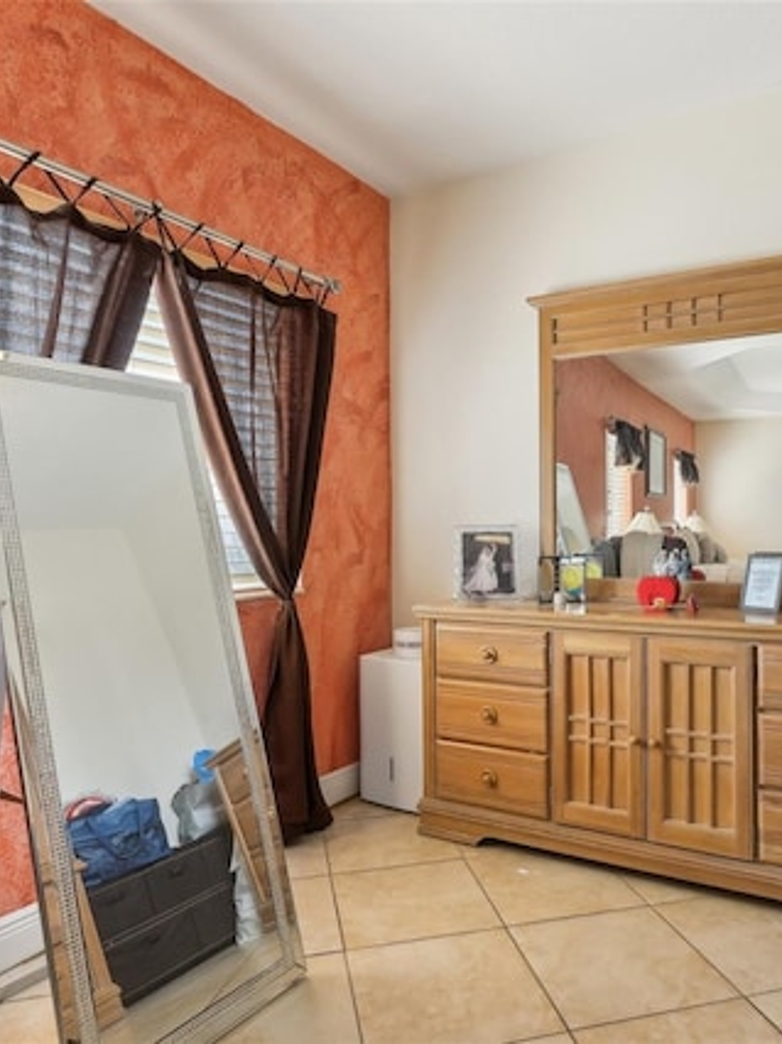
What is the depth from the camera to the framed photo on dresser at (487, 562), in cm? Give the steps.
Opposite edges: (487, 526), (487, 597)
True span across the line of sight ≈ 29.1 cm
Apparent span = 597 − 526 = 71 px
Focal length ≈ 770 px
Depth = focal length × true span ÷ apparent span = 770 × 29.1 ÷ 71 = 315.6 cm
